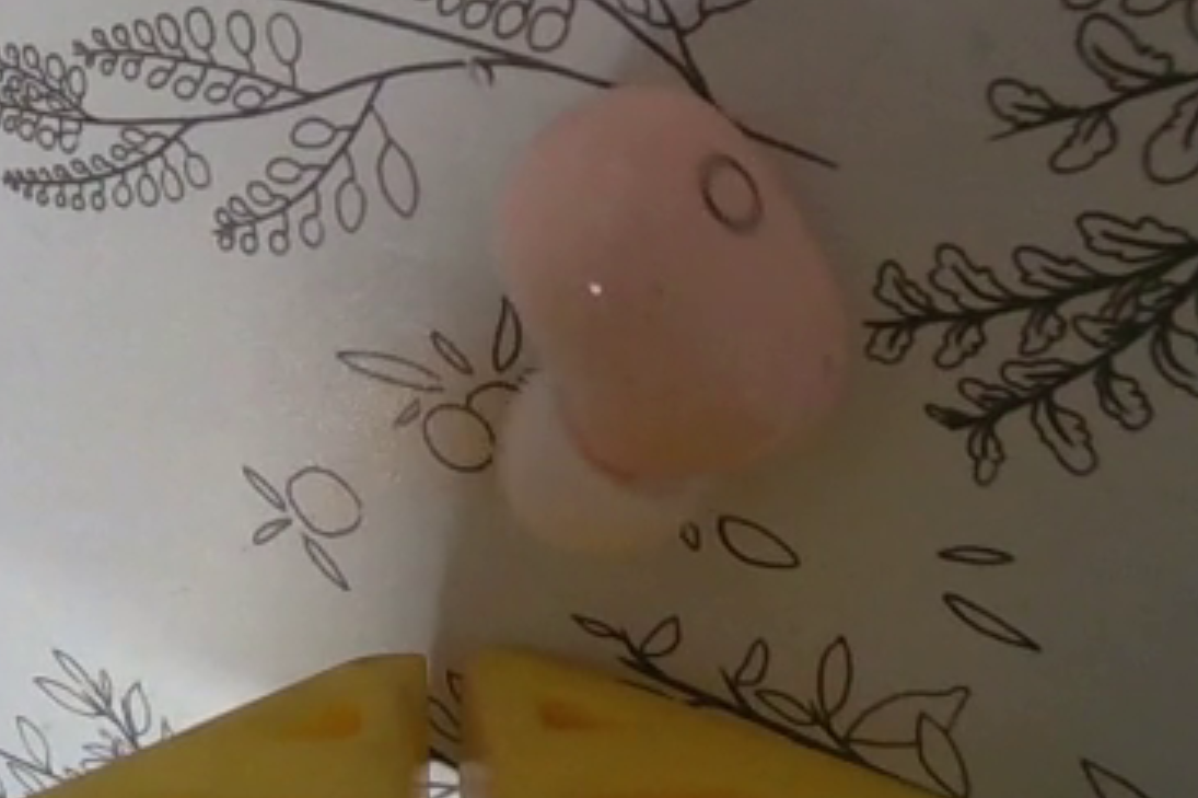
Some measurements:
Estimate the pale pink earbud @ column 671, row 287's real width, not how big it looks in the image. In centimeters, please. 1.9 cm or so.
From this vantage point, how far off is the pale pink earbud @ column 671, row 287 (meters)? Close to 0.073 m.
